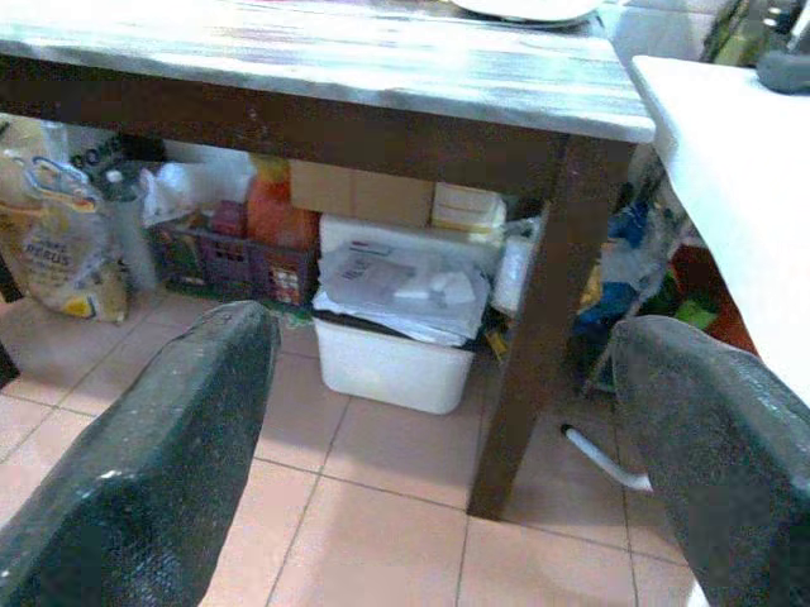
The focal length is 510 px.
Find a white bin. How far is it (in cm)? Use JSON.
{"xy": [372, 366], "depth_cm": 97.5}
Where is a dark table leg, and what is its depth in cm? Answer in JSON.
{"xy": [591, 176], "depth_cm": 47.8}
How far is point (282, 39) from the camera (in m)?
0.553
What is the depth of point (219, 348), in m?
0.076
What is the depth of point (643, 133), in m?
0.434
